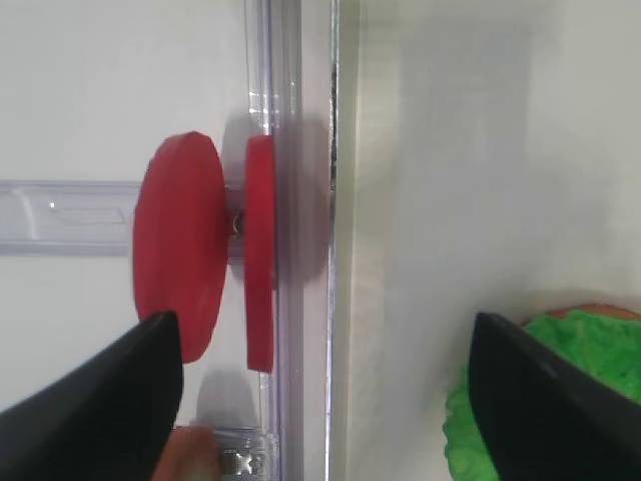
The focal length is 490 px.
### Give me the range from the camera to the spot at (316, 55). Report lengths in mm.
203

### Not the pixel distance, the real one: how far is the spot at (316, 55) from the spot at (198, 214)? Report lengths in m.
0.08

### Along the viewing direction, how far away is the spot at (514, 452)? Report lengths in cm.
10

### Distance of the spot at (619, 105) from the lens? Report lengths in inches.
8

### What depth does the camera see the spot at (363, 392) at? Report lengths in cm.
24

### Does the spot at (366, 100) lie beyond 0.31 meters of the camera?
no

